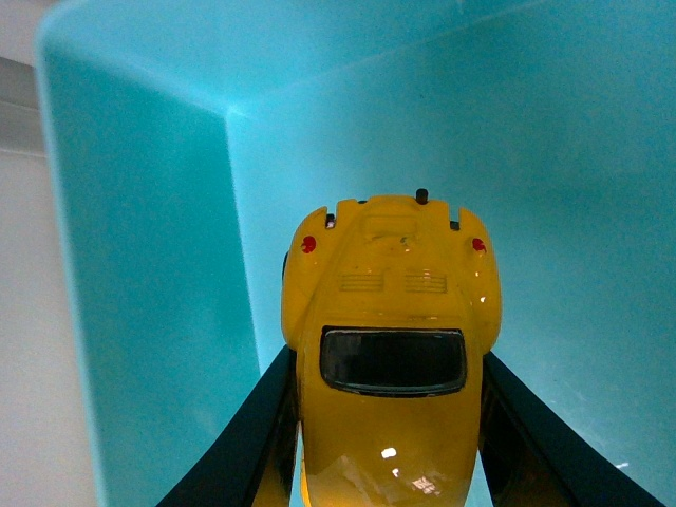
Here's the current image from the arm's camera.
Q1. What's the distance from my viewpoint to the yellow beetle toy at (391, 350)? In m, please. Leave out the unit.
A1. 0.073

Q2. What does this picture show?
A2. A yellow toy car is held between two black gripper fingers above a smooth teal surface with a raised side.

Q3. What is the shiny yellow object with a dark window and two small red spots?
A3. A toy car

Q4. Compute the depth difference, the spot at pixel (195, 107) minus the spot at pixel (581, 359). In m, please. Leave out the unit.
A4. 0.050

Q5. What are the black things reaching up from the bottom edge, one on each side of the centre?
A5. Gripper fingers

